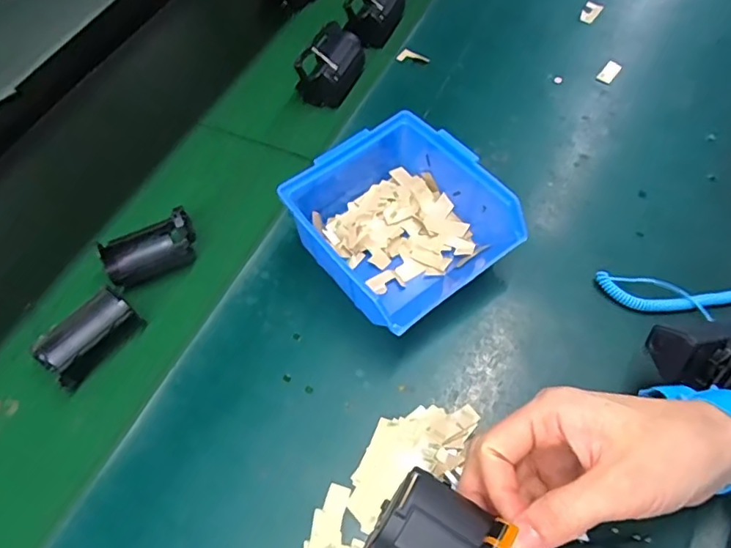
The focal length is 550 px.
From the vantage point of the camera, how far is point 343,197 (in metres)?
0.445

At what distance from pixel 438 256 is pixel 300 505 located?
0.650 ft

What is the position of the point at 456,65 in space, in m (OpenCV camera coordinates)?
(0.089, -0.203, 0.536)

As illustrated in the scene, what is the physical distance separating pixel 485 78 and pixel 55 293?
42.7 cm

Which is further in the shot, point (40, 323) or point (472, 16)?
point (472, 16)

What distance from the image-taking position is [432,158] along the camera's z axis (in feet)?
1.376

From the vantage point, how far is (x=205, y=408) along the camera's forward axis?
0.368 metres

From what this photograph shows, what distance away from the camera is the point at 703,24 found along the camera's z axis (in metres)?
0.551

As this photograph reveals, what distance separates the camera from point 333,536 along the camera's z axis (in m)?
0.326

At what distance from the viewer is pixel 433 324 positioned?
0.400 metres

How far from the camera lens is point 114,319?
0.381 m

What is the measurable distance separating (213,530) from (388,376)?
144 millimetres

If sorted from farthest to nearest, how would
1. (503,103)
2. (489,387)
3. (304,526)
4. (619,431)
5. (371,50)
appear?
(371,50), (503,103), (489,387), (304,526), (619,431)

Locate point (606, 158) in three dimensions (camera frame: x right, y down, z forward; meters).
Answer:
(0.204, -0.098, 0.465)

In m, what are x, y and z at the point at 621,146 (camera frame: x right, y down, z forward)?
(0.220, -0.110, 0.471)

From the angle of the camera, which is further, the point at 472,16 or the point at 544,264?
the point at 472,16

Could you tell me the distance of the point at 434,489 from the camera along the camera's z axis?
0.264 metres

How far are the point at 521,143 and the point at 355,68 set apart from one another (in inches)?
6.86

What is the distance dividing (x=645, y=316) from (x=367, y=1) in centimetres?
39.1

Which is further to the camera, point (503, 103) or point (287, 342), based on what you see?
point (503, 103)

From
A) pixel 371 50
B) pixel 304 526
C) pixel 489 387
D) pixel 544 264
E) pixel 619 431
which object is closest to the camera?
pixel 619 431

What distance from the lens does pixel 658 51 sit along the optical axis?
1.738 ft

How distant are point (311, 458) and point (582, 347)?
20.1 cm
